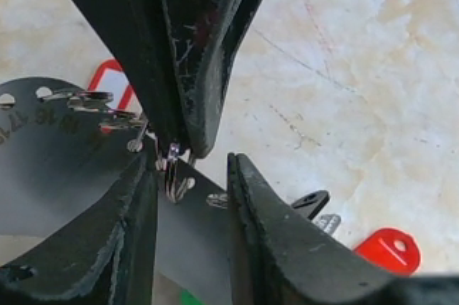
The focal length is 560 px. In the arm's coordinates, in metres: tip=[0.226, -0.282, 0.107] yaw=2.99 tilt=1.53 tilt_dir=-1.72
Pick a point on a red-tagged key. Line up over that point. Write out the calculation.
Red-tagged key: at (388, 248)
Where the gripper would land: (192, 168)
Error right in the picture: about 0.080 m
Error up in the picture: about 0.017 m (measured in the arm's xy plane; from this camera angle, the point appears below the landing spot)
Picture right, in the arm's axes = (cos(yaw), sin(yaw)) = (cos(2.99), sin(2.99)) = (-0.989, 0.151)
Picture up, in the arm's axes = (-sin(yaw), cos(yaw)) = (-0.151, -0.989)
Move = error right * picture right + error up * picture up = 0.080 * (-0.989, 0.151) + 0.017 * (-0.151, -0.989) = (-0.082, -0.005) m
Goal = tip + move = (0.226, -0.282) + (-0.082, -0.005) = (0.144, -0.287) m
Distance to move = sqrt((-0.082)^2 + (-0.005)^2) = 0.082 m
Lined up already (within 0.02 m)? 0.082 >= 0.02, so no
